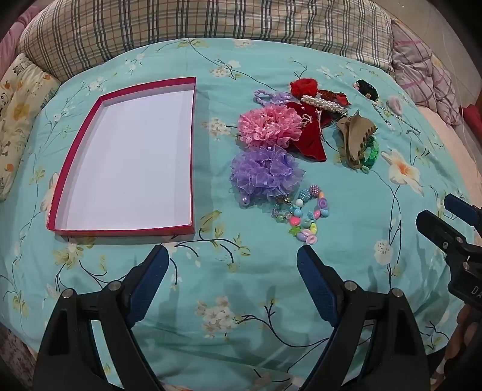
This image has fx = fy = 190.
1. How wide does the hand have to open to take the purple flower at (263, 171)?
3.2 in
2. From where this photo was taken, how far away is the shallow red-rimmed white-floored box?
8.6 in
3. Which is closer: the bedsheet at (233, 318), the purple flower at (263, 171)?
The bedsheet
